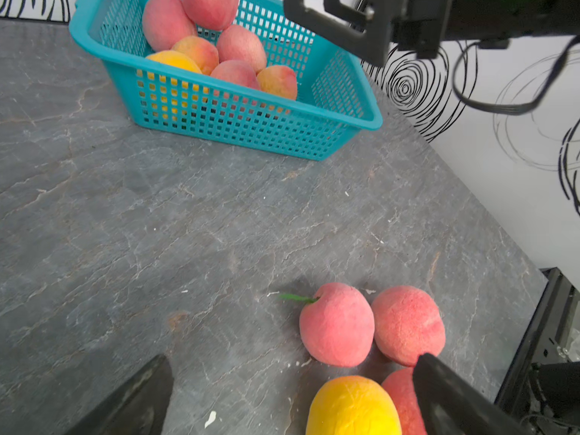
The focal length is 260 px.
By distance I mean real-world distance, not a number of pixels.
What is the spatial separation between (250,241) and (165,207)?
103 millimetres

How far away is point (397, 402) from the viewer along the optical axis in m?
0.227

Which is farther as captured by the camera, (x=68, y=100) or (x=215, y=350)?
(x=68, y=100)

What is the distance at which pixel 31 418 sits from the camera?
0.177 m

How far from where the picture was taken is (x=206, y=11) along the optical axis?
1.156ft

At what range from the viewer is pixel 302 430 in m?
0.232

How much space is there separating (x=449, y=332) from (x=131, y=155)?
46.9 centimetres

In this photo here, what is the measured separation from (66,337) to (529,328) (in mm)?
616

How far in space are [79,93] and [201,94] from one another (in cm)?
17.2

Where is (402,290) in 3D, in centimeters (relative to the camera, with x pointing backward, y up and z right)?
(-27.9, -7.6, 12.4)

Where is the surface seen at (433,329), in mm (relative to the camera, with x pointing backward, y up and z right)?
(-256, -107, 146)

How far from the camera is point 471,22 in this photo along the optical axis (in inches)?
6.39

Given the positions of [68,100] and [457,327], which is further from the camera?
[457,327]

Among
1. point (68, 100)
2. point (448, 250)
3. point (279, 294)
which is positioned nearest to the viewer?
point (279, 294)

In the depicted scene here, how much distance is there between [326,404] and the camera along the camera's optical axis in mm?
204

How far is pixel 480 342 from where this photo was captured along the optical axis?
0.362 meters

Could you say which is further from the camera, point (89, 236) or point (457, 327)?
point (457, 327)

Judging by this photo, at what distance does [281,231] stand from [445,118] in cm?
55.2

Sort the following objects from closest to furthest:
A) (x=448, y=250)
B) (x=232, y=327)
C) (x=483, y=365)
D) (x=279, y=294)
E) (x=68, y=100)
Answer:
(x=232, y=327)
(x=279, y=294)
(x=68, y=100)
(x=483, y=365)
(x=448, y=250)

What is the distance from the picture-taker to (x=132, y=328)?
22.3 centimetres

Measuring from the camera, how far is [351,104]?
0.405m

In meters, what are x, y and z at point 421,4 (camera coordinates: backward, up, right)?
(-0.146, 0.113, 0.075)

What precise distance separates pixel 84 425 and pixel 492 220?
0.687m
